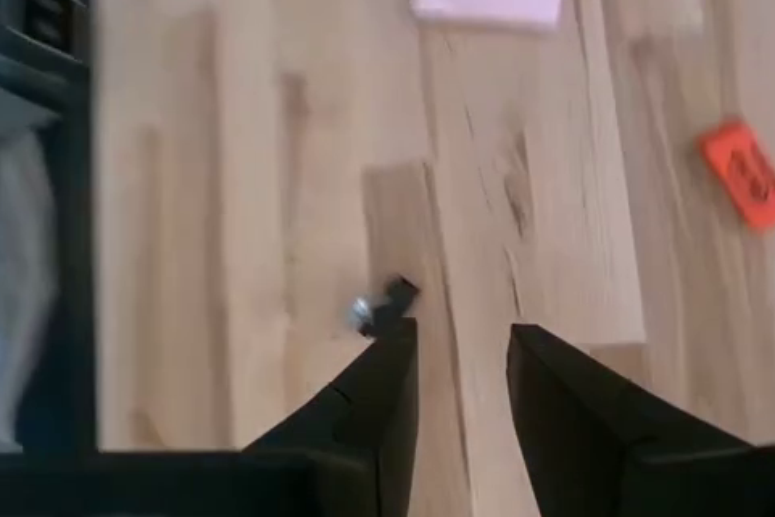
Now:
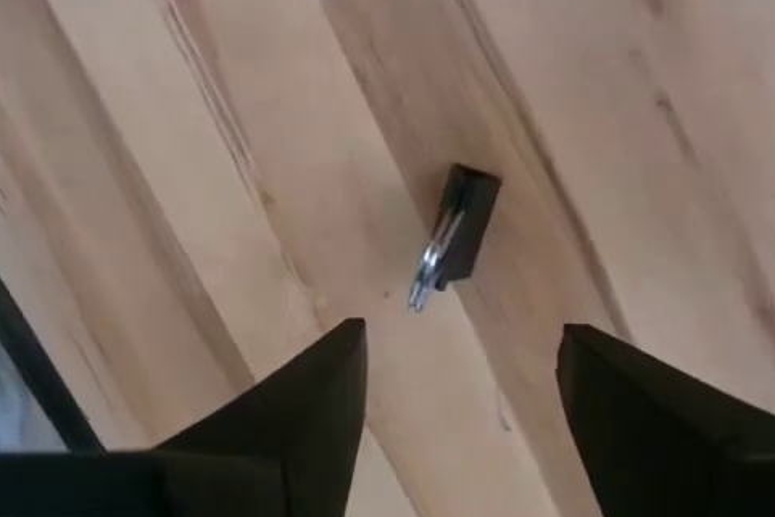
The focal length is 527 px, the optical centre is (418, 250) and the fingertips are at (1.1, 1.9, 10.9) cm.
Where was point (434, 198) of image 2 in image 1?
[381, 290]
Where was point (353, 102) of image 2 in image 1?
[358, 226]
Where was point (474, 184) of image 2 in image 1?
[404, 287]
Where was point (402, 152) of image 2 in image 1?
[374, 261]
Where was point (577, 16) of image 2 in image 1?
[484, 226]
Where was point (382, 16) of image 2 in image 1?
[389, 192]
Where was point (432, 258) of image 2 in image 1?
[361, 304]
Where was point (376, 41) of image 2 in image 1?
[381, 202]
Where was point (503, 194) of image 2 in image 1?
[419, 300]
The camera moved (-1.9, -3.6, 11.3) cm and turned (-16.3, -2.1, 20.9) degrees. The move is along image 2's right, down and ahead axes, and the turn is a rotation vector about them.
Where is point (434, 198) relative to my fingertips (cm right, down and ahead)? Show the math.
Match in image 1: (381, 290)
Lens distortion: small
With the camera's turn undone = (381, 290) rotated by (16.3, 2.1, -20.9) degrees = (389, 149)
Parallax in y = 149 - 198 = -49 px
Pixels from centre = 149 - 250 = -101 px
Depth = (focal length · move down - pixels from centre · move ahead) / parallax = (527 · (-3.6) - (-101) · 11.3) / (-49) = (-1897.2 - (-1141.3)) / (-49) = -755.9 / (-49) = 15.4 cm
Right of the camera = (x - centre x) · depth / focal length = (434 - 418) · 15.4 / 527 = 0.5 cm
Down from the camera = (y - centre y) · depth / focal length = (198 - 250) · 15.4 / 527 = -1.5 cm
Offset = (right, down, depth) - fingertips = (0.5, -1.5, 15.4) - (1.1, 1.9, 10.9) = (-0.6, -3.4, 4.5) cm
Is that point where the fingertips would close? no
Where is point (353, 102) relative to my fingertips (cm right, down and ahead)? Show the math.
Match in image 1: (358, 226)
Lens distortion: small, but the shift is too small to rely on once the turn is undone
Depth by eye ≈ 15.6 cm
Right of the camera = (x - centre x) · depth / focal length = (353 - 418) · 15.6 / 527 = -1.9 cm
Down from the camera = (y - centre y) · depth / focal length = (102 - 250) · 15.6 / 527 = -4.4 cm
Offset = (right, down, depth) - fingertips = (-1.9, -4.4, 15.6) - (1.1, 1.9, 10.9) = (-3.0, -6.3, 4.7) cm
Is that point where the fingertips would close? no
